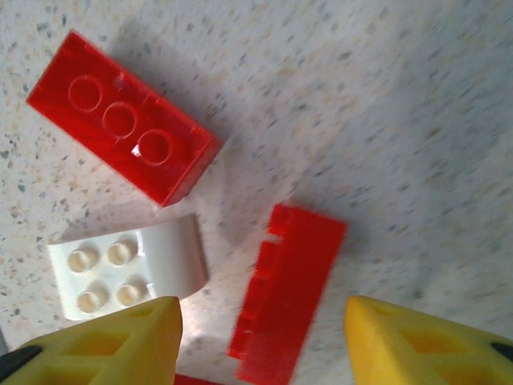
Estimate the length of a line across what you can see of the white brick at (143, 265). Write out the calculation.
Real size: about 5.8 cm
Edge pixels: (56, 285), (202, 252)
Size in the image = sqrt((202 - 56)^2 + (285 - 252)^2) = 150 px
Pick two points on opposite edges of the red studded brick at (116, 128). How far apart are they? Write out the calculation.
Real size: about 3.1 cm
Edge pixels: (96, 155), (148, 87)
Size in the image = sqrt((148 - 96)^2 + (155 - 87)^2) = 86 px
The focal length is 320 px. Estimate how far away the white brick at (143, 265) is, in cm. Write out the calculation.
Depth = focal length * real size / size in the image = 320 * 5.8 / 150 = 12.4 cm
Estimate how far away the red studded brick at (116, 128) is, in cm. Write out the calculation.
Depth = focal length * real size / size in the image = 320 * 3.1 / 86 = 11.5 cm
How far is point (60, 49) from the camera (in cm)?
11.0
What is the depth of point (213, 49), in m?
0.130
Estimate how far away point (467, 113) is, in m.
0.125
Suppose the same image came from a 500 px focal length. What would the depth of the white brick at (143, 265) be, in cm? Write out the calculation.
Depth = focal length * real size / size in the image = 500 * 5.8 / 150 = 19.3 cm
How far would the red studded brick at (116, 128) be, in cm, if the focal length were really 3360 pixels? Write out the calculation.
Depth = focal length * real size / size in the image = 3360 * 3.1 / 86 = 121.1 cm
